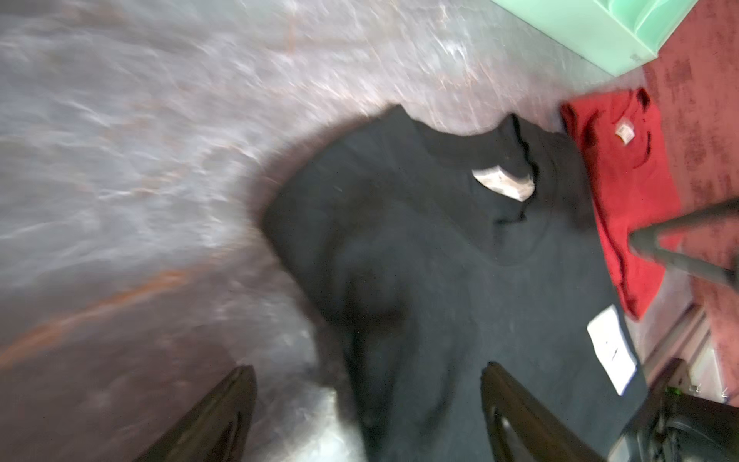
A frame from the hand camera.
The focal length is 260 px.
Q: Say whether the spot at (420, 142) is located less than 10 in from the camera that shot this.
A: yes
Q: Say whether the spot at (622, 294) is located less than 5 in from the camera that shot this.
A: no
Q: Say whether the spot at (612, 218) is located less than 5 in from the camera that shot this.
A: no
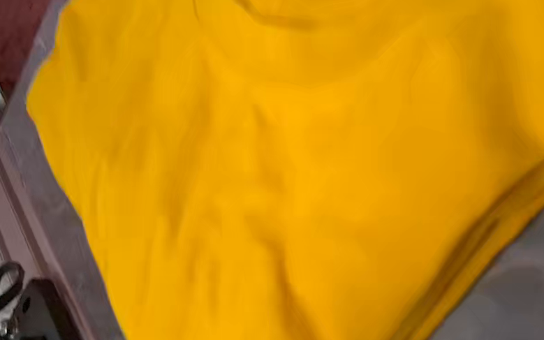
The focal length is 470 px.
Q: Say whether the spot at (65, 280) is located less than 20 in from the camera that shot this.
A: yes
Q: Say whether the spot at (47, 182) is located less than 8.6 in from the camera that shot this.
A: no
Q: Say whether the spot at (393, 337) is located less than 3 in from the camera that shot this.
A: no
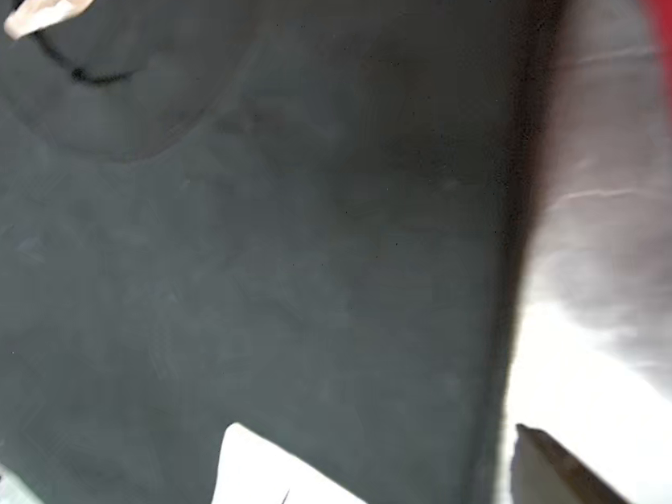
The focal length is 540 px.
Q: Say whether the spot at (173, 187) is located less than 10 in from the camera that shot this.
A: yes
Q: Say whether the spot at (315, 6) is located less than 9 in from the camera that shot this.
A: yes
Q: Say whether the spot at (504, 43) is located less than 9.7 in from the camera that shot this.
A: yes
